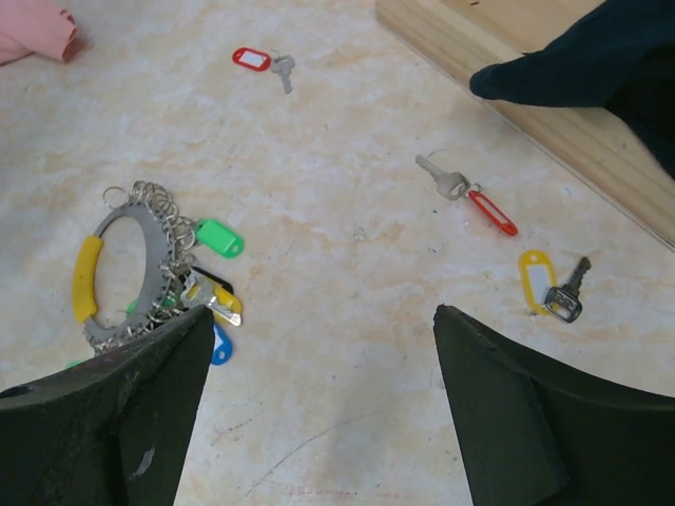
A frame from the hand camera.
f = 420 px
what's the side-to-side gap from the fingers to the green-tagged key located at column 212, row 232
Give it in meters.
left 0.101 m
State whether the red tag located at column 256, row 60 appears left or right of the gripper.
left
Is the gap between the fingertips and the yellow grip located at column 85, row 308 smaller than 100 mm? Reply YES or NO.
NO
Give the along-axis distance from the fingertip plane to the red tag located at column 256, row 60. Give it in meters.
0.355 m
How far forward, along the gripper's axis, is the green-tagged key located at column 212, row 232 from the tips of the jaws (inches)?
6.3 in
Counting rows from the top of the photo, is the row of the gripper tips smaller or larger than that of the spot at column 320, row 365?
smaller
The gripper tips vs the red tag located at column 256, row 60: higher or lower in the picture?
lower
